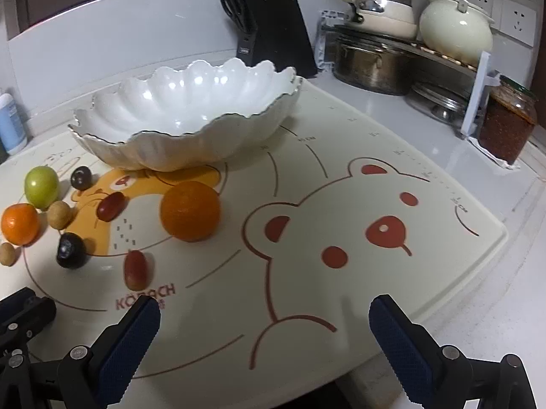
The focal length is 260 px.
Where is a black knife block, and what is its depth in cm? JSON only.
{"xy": [277, 38], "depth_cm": 42.3}
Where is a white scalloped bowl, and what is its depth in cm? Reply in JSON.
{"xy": [174, 120], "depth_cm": 34.3}
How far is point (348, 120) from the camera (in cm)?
35.4
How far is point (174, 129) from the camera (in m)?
0.319
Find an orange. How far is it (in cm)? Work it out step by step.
Location: (190, 206)
Edges: (189, 181), (189, 241)
Span in the image = 241 - 181 = 60 px
Physical span ≈ 4.4 cm
Distance from the camera = focal length · physical span / span in the image = 260 · 4.4 / 60 = 19.1 cm
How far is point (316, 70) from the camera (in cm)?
51.0
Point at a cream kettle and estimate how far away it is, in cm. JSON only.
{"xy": [447, 36], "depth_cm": 29.1}
